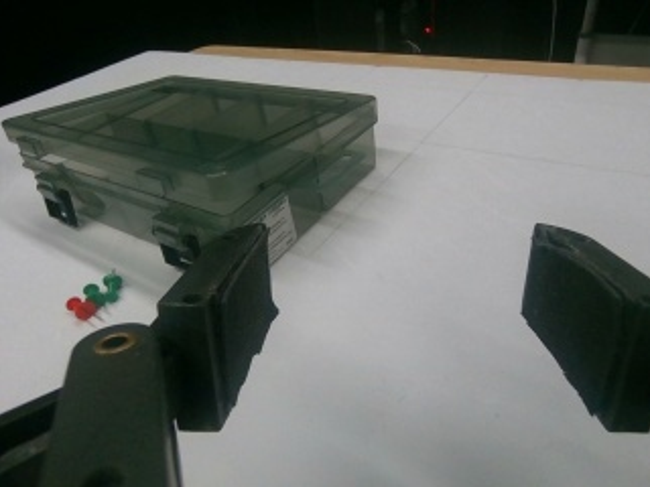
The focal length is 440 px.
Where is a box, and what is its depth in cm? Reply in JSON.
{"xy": [179, 157], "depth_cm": 19.8}
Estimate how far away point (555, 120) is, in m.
0.319
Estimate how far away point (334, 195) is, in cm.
25.8
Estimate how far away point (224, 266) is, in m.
0.081
